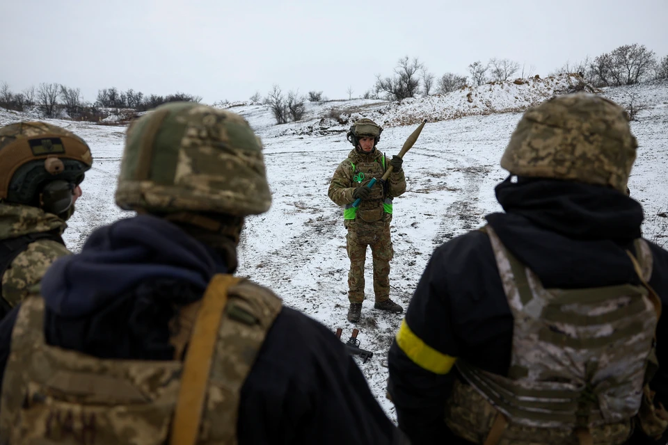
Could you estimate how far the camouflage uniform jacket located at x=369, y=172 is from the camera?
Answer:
395.7 cm
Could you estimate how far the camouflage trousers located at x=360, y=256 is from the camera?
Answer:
402.0 cm
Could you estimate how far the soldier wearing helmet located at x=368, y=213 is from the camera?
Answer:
392.1 cm
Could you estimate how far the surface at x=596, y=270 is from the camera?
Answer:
164.2 cm
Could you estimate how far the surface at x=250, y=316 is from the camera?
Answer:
137.2 cm
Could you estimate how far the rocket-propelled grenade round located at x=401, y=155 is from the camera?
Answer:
400.2 cm
